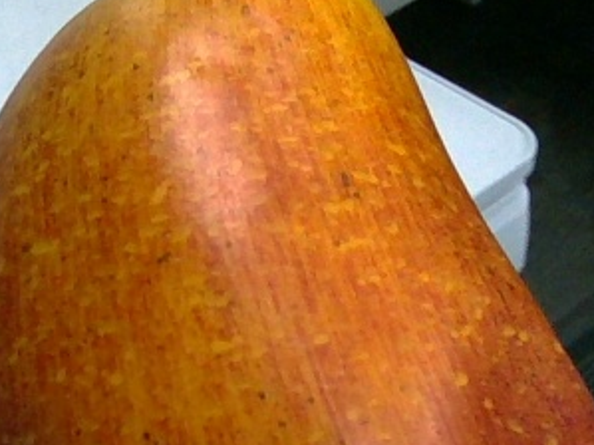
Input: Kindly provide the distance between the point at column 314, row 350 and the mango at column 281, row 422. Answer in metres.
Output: 0.006 m
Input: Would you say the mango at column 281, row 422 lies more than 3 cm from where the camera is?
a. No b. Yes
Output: b.
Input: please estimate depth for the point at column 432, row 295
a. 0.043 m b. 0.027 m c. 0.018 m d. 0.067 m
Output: d.
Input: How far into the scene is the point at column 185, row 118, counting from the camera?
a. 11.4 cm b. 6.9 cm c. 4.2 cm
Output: b.
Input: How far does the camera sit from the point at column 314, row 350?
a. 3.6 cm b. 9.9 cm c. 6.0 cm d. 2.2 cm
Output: c.
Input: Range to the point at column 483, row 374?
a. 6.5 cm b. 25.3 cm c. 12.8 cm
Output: a.
